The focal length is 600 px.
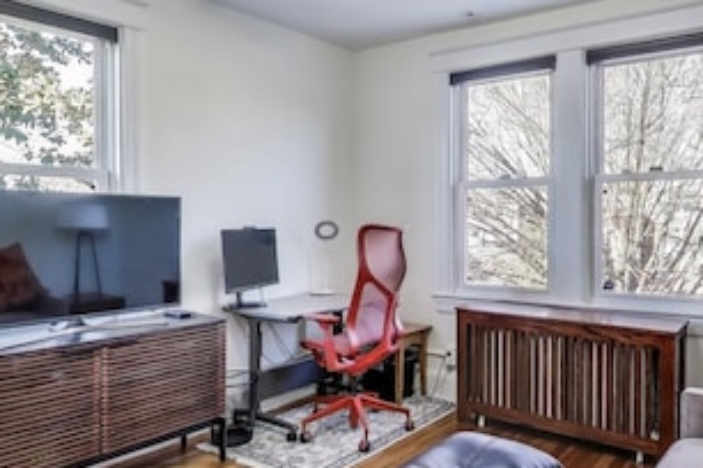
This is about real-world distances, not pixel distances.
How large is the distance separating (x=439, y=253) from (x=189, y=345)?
1824 mm

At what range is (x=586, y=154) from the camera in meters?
3.50

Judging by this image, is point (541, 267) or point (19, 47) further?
point (541, 267)

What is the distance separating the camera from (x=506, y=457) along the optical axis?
1.96m

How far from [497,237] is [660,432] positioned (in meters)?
1.60

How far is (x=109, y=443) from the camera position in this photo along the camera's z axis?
2.82 metres

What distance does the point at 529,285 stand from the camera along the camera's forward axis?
382cm

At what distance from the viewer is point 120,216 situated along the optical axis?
9.97 ft

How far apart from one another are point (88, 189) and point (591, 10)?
118 inches

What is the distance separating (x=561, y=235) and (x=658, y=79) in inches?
42.2

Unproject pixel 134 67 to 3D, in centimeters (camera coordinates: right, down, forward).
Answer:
(-113, -89, 340)

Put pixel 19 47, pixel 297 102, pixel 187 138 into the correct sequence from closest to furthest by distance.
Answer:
pixel 19 47 < pixel 187 138 < pixel 297 102

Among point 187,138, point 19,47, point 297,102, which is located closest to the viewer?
point 19,47

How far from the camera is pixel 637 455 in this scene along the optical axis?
9.67ft

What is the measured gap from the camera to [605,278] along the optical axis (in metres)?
3.50

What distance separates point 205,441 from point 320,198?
181 cm

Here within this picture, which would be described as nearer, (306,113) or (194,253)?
(194,253)

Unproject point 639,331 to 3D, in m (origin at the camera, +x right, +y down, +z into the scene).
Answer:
(1.49, 0.50, 2.92)

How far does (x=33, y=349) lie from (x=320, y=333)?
5.40ft

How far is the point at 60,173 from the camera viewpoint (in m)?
3.20

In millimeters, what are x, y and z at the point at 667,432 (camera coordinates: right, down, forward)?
(1586, 994, 2824)

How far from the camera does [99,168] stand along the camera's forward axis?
11.0ft

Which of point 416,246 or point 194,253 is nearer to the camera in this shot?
point 194,253
